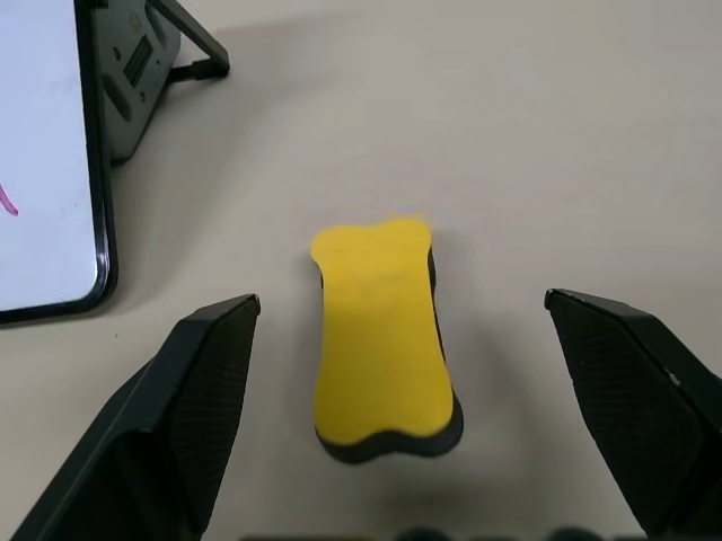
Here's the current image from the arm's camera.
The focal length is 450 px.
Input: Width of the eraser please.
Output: around 29 mm
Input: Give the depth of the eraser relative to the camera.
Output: around 111 mm
